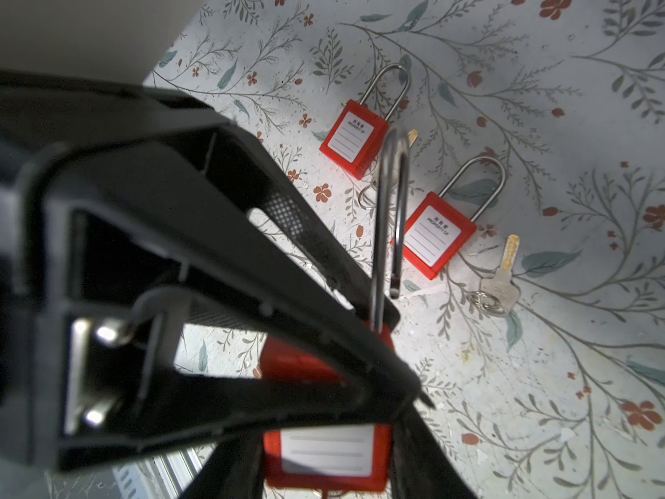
how far away is the held red padlock located at column 329, row 454 from the camera in this shot
Answer:
About 3.0 inches.
Which of the two, the spot at pixel column 349, row 70 or the spot at pixel column 641, row 89, is further from the camera?
Answer:
The spot at pixel column 349, row 70.
I need the actual distance from the held red padlock located at column 329, row 454 to the spot at pixel column 641, row 89, not the on-screen one.
Answer:
About 9.9 inches.
Which one's further back, the spot at pixel column 592, row 394 or the spot at pixel column 298, row 232?
Answer:
The spot at pixel column 592, row 394.
Measure how far the spot at pixel column 298, row 232 and the spot at pixel column 284, row 387 are from each other.
Answer:
About 1.6 inches.
If I'm looking through this camera, how far away is the spot at pixel column 594, row 385?
Answer:
About 6.7 inches.
